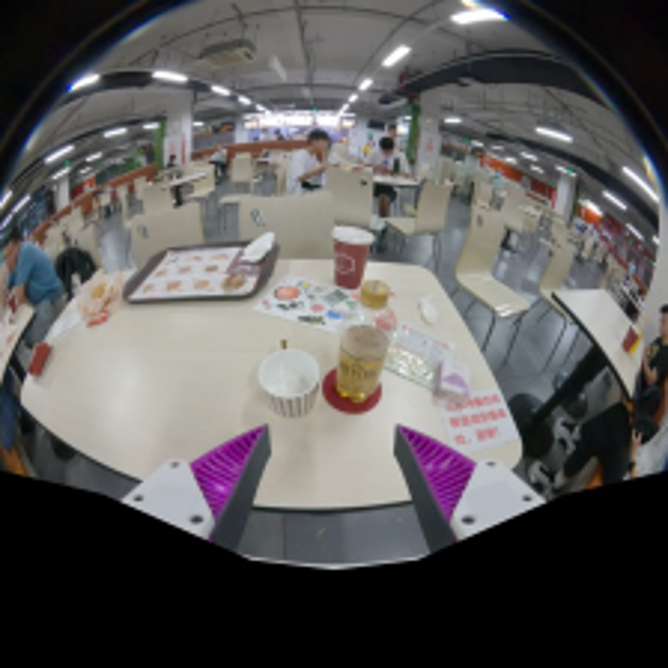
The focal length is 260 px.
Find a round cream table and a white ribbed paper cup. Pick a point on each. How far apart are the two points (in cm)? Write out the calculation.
Round cream table: pixel (135, 374), depth ≈ 35.3 cm
White ribbed paper cup: pixel (287, 380), depth ≈ 37.0 cm
Offset in the image plane ≈ 28.3 cm
Depth offset = 37.0 - 35.3 = 1.7 cm
Straight-line distance = √(offset in the image plane² + depth offset²) = √(28.3² + 1.7²) = 28.4 cm
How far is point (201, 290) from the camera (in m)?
0.532
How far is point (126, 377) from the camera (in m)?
0.344
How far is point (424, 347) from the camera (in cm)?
45.7
